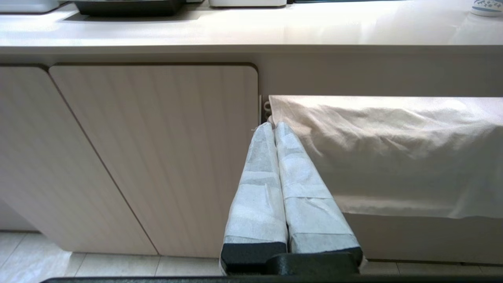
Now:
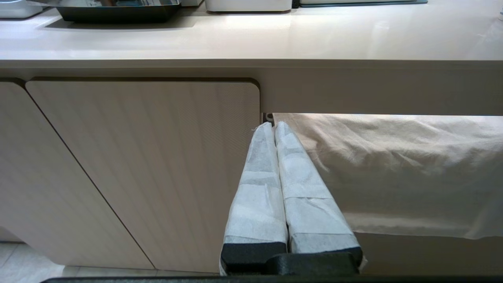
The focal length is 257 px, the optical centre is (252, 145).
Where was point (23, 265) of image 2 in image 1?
[31, 253]
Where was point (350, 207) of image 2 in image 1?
[343, 190]
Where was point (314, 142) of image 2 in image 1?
[309, 129]
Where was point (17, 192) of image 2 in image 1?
[32, 176]
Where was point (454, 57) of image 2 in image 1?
[427, 43]
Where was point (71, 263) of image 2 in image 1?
[78, 250]
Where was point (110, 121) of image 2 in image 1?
[123, 103]
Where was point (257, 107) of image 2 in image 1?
[256, 90]
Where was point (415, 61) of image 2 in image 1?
[393, 46]
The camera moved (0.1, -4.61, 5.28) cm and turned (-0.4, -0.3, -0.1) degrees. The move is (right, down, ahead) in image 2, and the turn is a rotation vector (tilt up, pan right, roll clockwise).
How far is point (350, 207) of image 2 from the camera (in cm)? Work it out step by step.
Match in image 1: (343, 190)
Lens distortion: small
Without the rotation = (343, 190) rotated by (0.4, 0.3, 0.1) degrees = (344, 188)
Shift in y = 188 - 207 = -19 px
Pixels from centre = 188 - 145 = 43 px
Depth = (focal length * move down - pixels from centre * move ahead) / shift = (257 * (-4.61) - 43 * 5.28) / (-19) = (-1184.77 - 227.04) / (-19) = -1411.81 / (-19) = 74.3 cm
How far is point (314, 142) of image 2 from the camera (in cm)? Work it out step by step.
Match in image 1: (309, 129)
Lens distortion: small
Without the rotation = (309, 129) rotated by (0.4, 0.3, 0.1) degrees = (310, 127)
Shift in y = 127 - 142 = -15 px
Pixels from centre = 127 - 145 = -18 px
Depth = (focal length * move down - pixels from centre * move ahead) / shift = (257 * (-4.61) - (-18) * 5.28) / (-15) = (-1184.77 - (-95.04)) / (-15) = -1089.73 / (-15) = 72.6 cm
